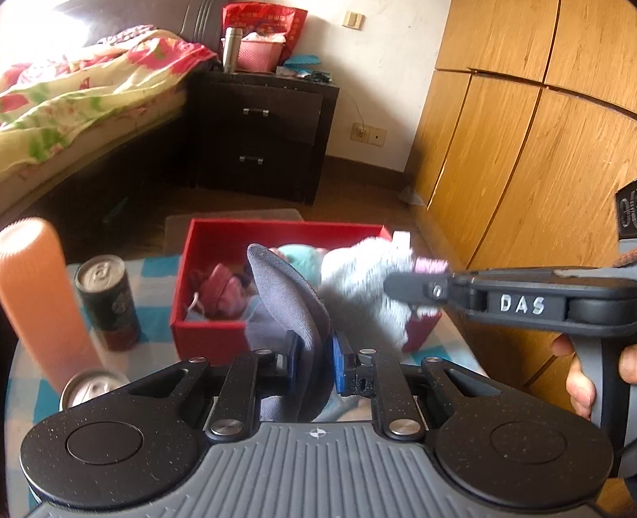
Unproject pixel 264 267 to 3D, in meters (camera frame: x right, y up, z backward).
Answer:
(-0.027, -0.004, -0.150)

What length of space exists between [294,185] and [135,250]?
2.046ft

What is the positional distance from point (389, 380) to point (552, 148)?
0.697 m

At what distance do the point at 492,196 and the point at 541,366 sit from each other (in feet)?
1.531

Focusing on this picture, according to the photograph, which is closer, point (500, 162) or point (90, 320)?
point (90, 320)

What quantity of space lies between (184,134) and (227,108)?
19.2cm

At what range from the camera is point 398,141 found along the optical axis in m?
1.387

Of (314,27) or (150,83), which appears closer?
(150,83)

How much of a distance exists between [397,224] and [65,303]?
1.194 m

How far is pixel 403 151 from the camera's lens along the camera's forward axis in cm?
141.4

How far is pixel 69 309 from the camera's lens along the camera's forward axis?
15.4cm

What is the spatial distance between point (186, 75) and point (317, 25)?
66.1 centimetres

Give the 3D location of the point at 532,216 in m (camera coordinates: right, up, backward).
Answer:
(0.483, 0.100, -0.556)

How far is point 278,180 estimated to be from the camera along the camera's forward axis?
3.684ft

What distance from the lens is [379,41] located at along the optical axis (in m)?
1.106

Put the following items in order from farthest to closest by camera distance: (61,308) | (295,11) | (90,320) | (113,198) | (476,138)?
(295,11)
(476,138)
(113,198)
(90,320)
(61,308)

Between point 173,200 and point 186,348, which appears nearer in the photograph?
point 186,348

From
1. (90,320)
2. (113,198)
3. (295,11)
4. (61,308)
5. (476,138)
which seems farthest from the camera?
(295,11)

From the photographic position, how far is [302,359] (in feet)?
0.405

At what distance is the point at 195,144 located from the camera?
3.365 ft

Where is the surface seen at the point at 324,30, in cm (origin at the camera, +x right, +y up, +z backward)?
(2.8, 103.6, -108.3)

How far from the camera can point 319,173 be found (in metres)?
1.107

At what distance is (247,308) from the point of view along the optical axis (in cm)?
34.0
